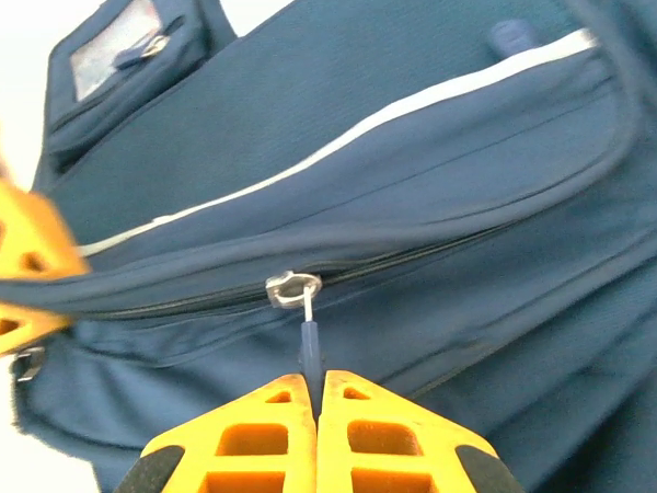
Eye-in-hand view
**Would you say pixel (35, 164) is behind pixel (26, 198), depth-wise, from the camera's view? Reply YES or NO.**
YES

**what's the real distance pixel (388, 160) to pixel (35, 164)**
41.2 centimeters

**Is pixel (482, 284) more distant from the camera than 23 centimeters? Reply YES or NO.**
NO

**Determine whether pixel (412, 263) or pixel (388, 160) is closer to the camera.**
pixel (412, 263)

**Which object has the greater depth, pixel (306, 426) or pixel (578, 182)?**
pixel (578, 182)

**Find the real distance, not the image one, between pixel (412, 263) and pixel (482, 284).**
2.1 centimeters

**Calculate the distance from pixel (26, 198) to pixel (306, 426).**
10.9 centimeters

